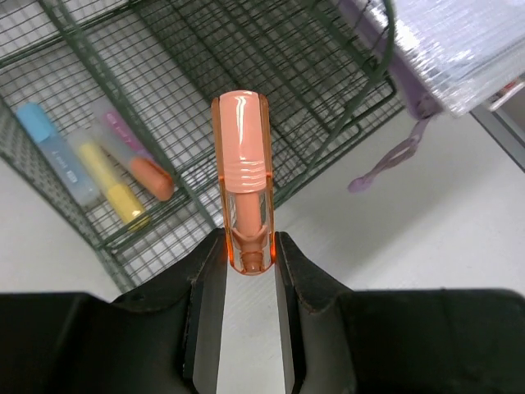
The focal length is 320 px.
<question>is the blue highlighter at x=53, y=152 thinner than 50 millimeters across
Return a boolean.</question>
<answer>True</answer>
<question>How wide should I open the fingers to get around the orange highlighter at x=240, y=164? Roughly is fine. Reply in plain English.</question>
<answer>Close to 24 millimeters.</answer>
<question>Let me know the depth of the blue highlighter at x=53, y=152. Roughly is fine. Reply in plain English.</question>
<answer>About 307 millimeters.</answer>
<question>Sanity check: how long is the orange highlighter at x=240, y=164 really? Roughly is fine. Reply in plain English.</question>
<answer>Roughly 83 millimeters.</answer>
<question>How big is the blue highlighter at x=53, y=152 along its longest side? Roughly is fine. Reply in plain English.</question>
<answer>I'd put the blue highlighter at x=53, y=152 at 118 millimeters.</answer>
